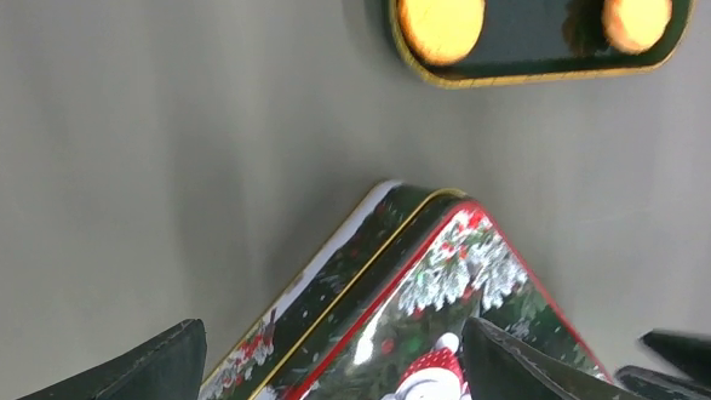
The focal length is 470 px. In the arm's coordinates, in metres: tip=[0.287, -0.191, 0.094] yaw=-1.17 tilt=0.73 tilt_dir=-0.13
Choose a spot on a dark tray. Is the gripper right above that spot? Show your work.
Dark tray: pixel (543, 32)
Going straight down, the gripper lands at: (264, 271)
Offset right in the picture ≈ 0.146 m
Offset up in the picture ≈ 0.112 m
Picture right, in the arm's axes = (cos(yaw), sin(yaw)) = (cos(-1.17), sin(-1.17)) = (0.390, -0.921)
Picture up, in the arm's axes = (-sin(yaw), cos(yaw)) = (0.921, 0.390)
Move = offset right × picture right + offset up × picture up = 0.146 × (0.390, -0.921) + 0.112 × (0.921, 0.390) = (0.160, -0.091) m
Target = tip + move = (0.287, -0.191) + (0.160, -0.091) = (0.447, -0.282) m
Distance to move = √(0.160² + (-0.091)²) = 0.184 m
Lined up (within 0.02 m)? 0.184 ≥ 0.02, so no
